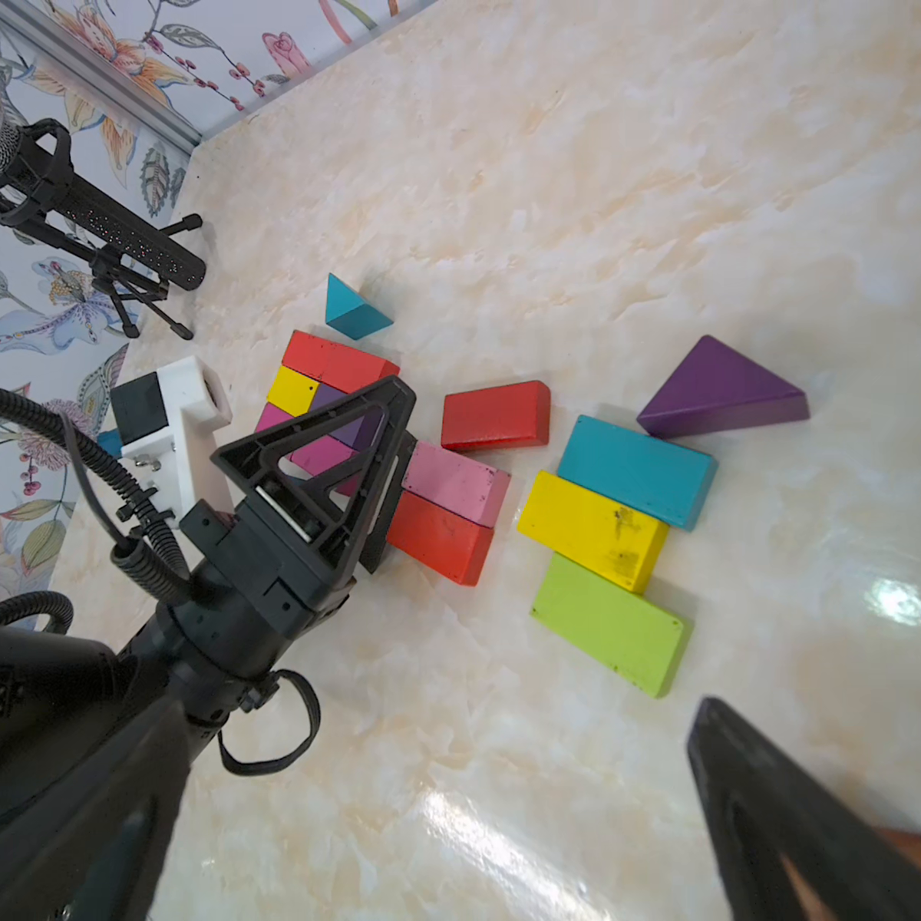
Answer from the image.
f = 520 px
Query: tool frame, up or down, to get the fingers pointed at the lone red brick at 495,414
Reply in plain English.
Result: For pointing at the lone red brick at 495,414, the required vertical shift in the tool frame is down.
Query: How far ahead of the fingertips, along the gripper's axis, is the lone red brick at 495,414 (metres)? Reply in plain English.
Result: The along-axis distance from the fingertips to the lone red brick at 495,414 works out to 0.190 metres.
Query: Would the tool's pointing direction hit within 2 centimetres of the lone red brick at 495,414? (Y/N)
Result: N
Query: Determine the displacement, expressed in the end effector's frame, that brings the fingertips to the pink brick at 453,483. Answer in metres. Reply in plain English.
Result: The TCP reaches the pink brick at 453,483 after a tool-frame translation of 0.007 metres right, 0.055 metres down and 0.178 metres forward.
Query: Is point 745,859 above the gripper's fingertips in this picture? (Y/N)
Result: N.
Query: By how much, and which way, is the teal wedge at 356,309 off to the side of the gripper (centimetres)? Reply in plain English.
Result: To line the gripper up with the teal wedge at 356,309, it needs to move 5.8 centimetres left.
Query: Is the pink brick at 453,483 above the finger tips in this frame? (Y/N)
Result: Y.
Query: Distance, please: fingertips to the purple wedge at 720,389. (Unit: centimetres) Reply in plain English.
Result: Measured from the fingertips, the purple wedge at 720,389 is 16.3 centimetres away.
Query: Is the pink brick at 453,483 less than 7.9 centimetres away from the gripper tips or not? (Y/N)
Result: N
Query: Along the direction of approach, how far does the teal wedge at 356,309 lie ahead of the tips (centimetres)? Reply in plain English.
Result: The approach-axis offset between the TCP and the teal wedge at 356,309 is 29.1 centimetres.
